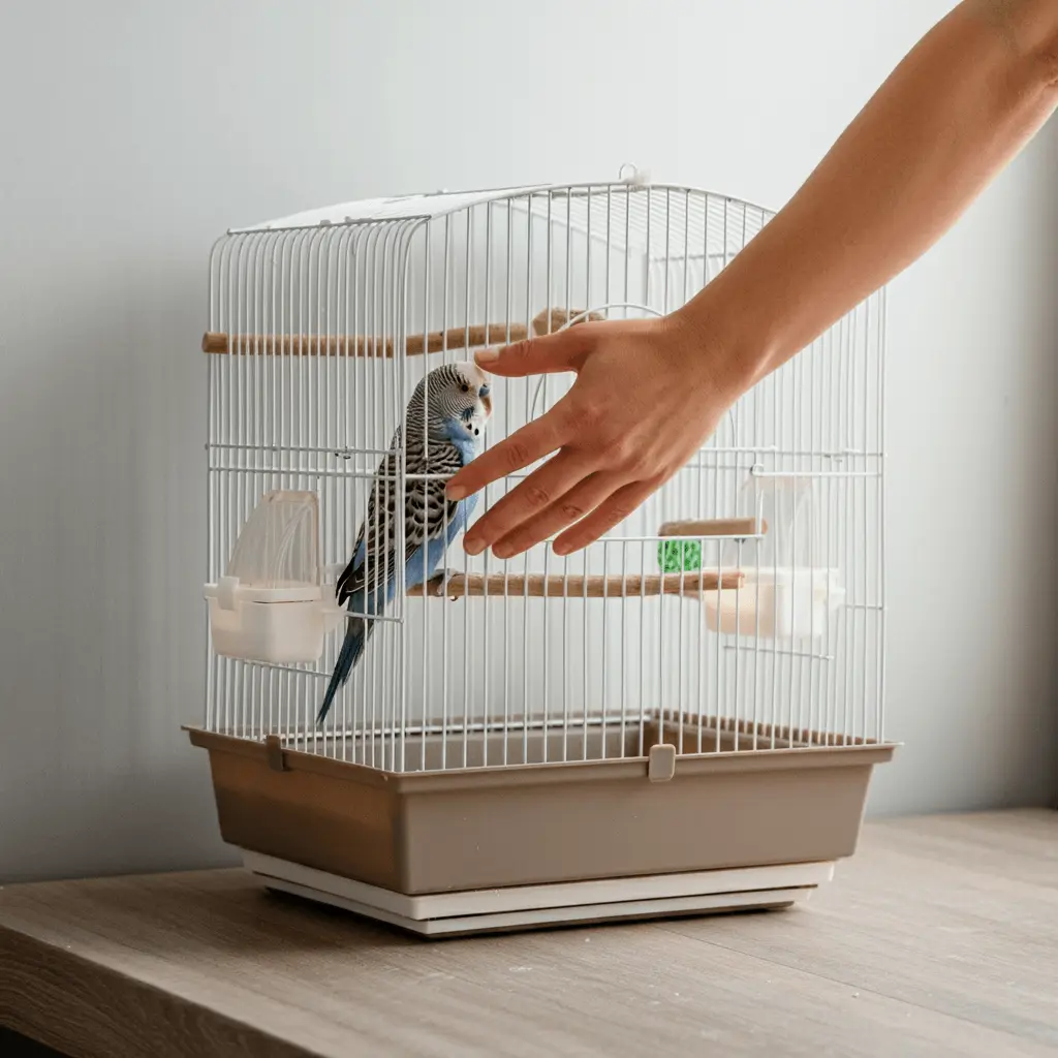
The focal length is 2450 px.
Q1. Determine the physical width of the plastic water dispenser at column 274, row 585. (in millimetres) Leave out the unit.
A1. 63

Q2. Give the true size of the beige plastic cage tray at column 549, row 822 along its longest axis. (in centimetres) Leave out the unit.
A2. 31.3

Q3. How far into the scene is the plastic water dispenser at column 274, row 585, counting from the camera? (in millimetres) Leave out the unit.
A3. 1216

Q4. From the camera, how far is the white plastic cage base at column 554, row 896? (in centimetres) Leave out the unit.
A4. 119.0

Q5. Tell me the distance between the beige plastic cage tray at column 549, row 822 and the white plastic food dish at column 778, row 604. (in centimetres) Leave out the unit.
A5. 18.7

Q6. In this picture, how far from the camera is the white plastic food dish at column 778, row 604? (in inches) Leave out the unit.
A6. 50.4

